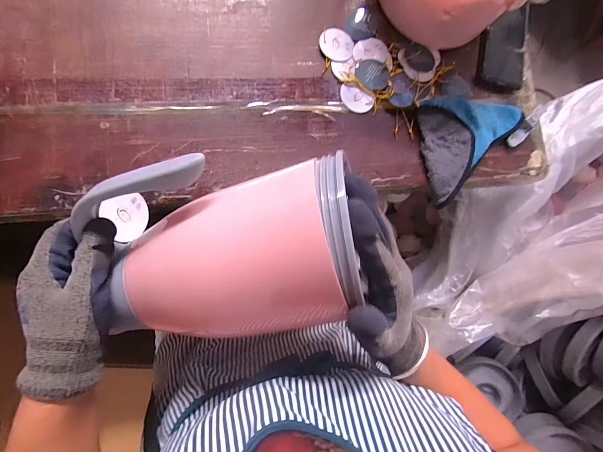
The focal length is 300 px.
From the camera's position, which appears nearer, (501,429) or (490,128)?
(501,429)

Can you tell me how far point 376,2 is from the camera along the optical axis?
470mm

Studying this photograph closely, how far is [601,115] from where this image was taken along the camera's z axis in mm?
482

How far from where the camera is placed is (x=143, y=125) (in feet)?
1.293

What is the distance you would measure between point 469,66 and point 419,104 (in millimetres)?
140

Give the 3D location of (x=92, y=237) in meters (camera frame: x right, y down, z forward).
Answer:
(-0.173, 0.009, 0.250)

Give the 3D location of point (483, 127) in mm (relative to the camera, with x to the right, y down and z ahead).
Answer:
(279, -151, 464)

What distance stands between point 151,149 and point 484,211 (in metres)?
0.575

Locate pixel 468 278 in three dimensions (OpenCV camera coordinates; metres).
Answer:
(0.326, 0.102, 0.591)

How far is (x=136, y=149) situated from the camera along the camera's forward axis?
391mm

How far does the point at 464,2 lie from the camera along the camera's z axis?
0.375 metres

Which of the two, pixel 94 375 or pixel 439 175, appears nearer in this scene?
pixel 94 375

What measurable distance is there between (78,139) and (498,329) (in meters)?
0.734

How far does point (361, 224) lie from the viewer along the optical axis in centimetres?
21.8

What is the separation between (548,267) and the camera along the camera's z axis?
48.0 cm

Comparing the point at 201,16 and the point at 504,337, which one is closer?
the point at 201,16

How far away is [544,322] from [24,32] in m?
0.872

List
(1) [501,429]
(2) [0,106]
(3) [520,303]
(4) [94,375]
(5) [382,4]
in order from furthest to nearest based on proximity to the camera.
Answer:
1. (3) [520,303]
2. (5) [382,4]
3. (2) [0,106]
4. (1) [501,429]
5. (4) [94,375]

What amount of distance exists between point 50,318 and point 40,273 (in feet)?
0.122

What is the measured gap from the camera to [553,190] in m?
0.518

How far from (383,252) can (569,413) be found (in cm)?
66.9

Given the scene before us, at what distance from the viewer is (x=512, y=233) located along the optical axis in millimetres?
551

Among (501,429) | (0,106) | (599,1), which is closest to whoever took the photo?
(501,429)
